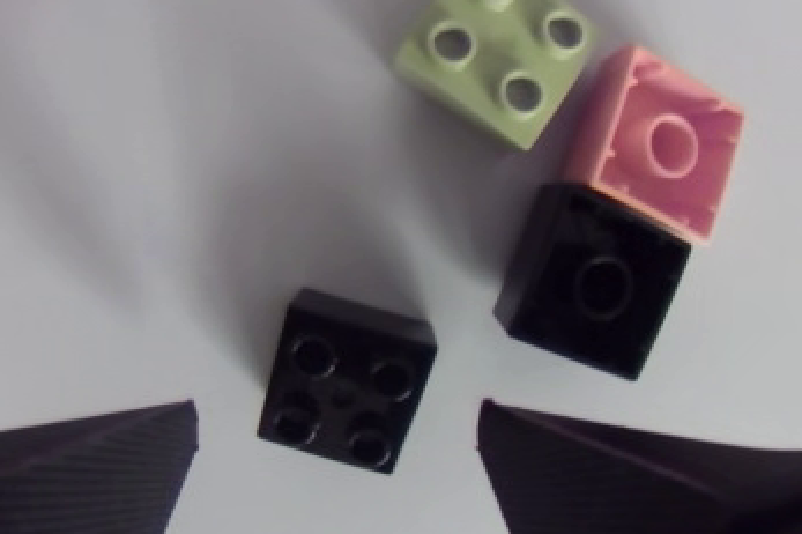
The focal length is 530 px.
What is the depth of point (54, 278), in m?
0.129
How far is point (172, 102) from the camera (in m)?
0.118
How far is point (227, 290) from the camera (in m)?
0.125
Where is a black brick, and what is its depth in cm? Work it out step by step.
Location: (347, 382)
Edges: (273, 360), (420, 403)
Apparent size = sqrt((420 - 273)^2 + (403 - 360)^2) = 153 px
Real size ≈ 3.2 cm
Distance from the camera = focal length * real size / apparent size = 530 * 3.2 / 153 = 11.1 cm
